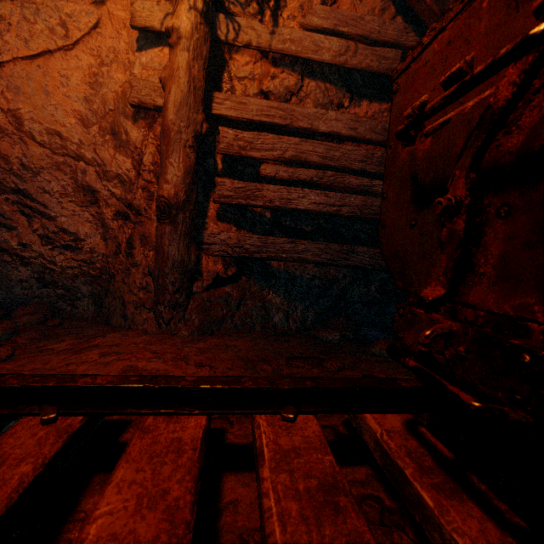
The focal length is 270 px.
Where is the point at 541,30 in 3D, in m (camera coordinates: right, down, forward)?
(0.49, -0.44, 0.49)

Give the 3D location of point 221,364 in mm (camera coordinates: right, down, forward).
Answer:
(-372, 677, 1998)

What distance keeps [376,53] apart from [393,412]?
332 cm

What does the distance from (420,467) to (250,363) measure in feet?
4.71

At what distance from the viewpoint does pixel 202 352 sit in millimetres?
2113

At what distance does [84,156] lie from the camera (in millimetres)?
2885

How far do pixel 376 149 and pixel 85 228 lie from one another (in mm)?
3467

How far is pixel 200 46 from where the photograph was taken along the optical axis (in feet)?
7.59

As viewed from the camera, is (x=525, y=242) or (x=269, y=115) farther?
(x=269, y=115)

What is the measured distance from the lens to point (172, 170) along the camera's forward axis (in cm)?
231

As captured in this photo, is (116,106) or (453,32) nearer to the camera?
(453,32)

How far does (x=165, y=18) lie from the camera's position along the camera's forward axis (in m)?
2.52

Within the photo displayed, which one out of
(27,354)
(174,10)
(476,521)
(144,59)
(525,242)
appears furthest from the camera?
(144,59)

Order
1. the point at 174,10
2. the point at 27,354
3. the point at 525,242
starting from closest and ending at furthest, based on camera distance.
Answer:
1. the point at 525,242
2. the point at 27,354
3. the point at 174,10

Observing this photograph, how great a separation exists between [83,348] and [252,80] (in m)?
2.93

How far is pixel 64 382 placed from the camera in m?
0.98

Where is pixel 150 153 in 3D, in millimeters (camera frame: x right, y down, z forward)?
(-1197, -1172, 2688)

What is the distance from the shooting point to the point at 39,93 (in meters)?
2.68

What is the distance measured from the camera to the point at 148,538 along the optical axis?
57cm

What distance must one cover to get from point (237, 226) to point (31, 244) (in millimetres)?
2244

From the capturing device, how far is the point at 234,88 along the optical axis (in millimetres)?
2812

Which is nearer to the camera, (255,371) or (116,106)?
(255,371)

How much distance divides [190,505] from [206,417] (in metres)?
0.34
